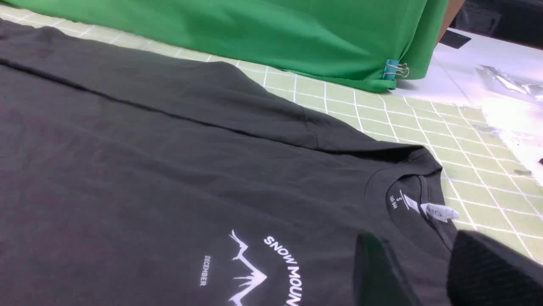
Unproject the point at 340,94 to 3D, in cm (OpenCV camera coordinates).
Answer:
(9.3, -9.9, 58.4)

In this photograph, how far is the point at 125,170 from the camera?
0.353m

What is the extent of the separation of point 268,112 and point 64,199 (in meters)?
0.247

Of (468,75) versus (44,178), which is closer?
(44,178)

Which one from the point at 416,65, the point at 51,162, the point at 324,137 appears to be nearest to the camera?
the point at 51,162

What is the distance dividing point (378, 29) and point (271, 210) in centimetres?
38.2

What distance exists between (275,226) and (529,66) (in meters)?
0.859

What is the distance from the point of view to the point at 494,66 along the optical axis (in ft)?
2.780

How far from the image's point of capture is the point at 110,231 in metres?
0.293

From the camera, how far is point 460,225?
0.372 m

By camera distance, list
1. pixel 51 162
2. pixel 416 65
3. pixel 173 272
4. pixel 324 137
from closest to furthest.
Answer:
pixel 173 272 → pixel 51 162 → pixel 324 137 → pixel 416 65

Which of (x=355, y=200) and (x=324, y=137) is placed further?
(x=324, y=137)

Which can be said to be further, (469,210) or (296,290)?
(469,210)

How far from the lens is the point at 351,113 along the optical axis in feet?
1.762

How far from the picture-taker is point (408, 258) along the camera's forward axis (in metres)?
0.320

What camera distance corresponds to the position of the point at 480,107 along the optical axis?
632 millimetres

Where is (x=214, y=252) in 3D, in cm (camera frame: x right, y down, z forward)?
(-5.0, 7.0, 29.4)

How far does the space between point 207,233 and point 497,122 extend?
49.8cm

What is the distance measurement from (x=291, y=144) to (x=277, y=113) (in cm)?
5.7

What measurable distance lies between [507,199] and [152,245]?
369mm

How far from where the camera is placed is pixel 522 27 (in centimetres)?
119.6

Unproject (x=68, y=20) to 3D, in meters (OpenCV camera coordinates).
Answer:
(-0.336, -0.222, 0.615)

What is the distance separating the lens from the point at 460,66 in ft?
2.638
